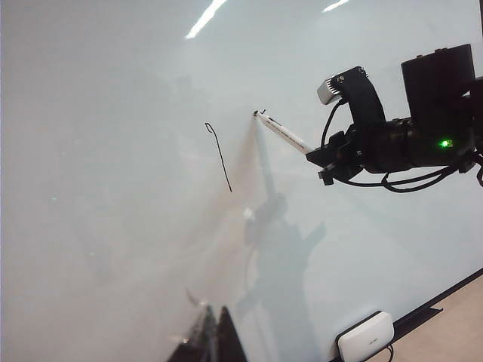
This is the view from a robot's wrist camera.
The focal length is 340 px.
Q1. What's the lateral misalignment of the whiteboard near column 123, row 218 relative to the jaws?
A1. It's 6.8 in to the left.

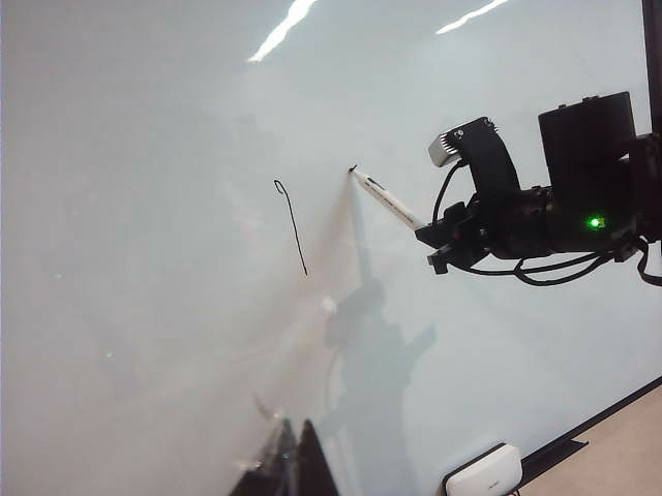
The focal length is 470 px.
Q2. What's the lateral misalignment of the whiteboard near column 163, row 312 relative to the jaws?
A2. It's 7.0 in to the left.

